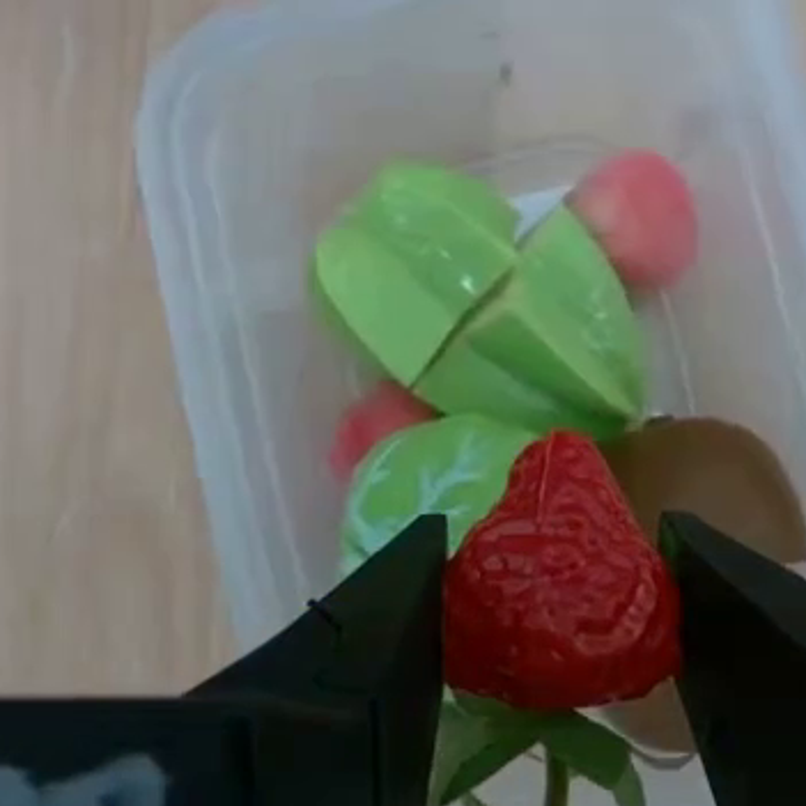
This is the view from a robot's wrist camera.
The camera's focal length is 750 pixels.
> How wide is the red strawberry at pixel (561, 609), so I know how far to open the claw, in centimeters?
2.6 centimeters or so.
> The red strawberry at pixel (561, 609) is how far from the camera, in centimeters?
Looks like 8.4 centimeters.
